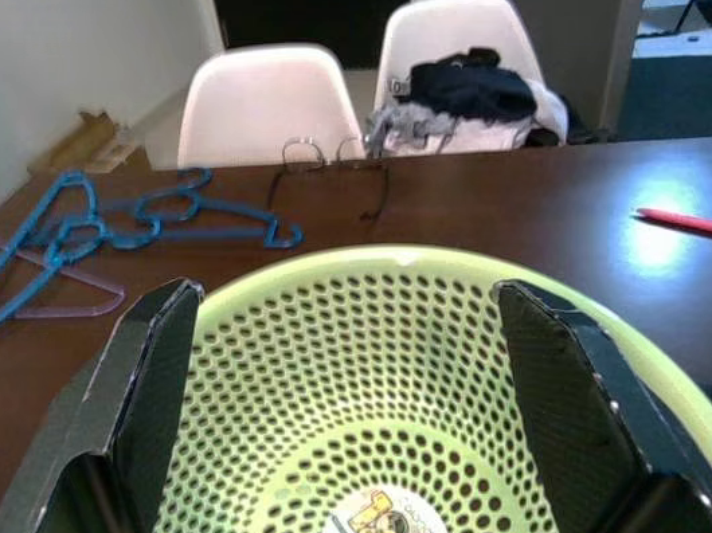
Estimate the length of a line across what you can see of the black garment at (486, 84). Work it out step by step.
Actual span ≈ 20.5 cm
Edge pixels: (412, 75), (530, 90)
Apparent span = sqrt((530 - 412)^2 + (90 - 75)^2) = 119 px
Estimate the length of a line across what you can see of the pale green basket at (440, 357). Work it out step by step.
Actual span ≈ 15.9 cm
Edge pixels: (440, 249), (440, 518)
Apparent span = 518 - 249 = 269 px
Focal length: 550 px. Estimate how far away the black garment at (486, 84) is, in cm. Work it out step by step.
Depth = focal length * actual span / apparent span = 550 * 20.5 / 119 = 94.7 cm
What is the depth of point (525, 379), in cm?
10.0
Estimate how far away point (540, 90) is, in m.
0.95
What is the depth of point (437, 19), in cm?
109.9
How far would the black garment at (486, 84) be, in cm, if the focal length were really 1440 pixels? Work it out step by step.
Depth = focal length * actual span / apparent span = 1440 * 20.5 / 119 = 248.1 cm
